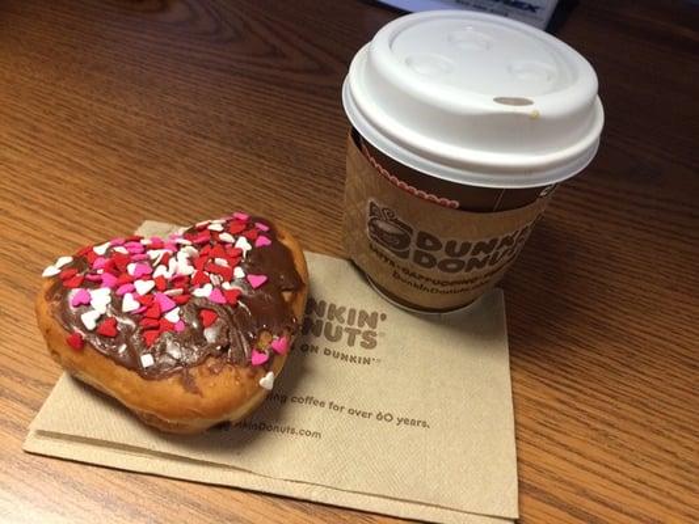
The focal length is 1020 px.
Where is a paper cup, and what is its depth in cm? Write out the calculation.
Location: (458, 149)
Edges: (392, 299), (516, 24)
Size in pixels = √((516 − 392)² + (299 − 24)²) = 302 px
Actual size ≈ 10.6 cm
Depth = focal length × actual size ÷ size in pixels = 1020 × 10.6 ÷ 302 = 35.8 cm
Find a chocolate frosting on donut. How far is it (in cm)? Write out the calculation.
Location: (190, 321)
Edges: (54, 313), (300, 282)
Size in pixels = √((300 − 54)² + (313 − 282)²) = 248 px
Actual size ≈ 8.7 cm
Depth = focal length × actual size ÷ size in pixels = 1020 × 8.7 ÷ 248 = 35.8 cm
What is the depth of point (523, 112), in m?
0.335
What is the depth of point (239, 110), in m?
0.496
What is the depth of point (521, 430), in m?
0.376
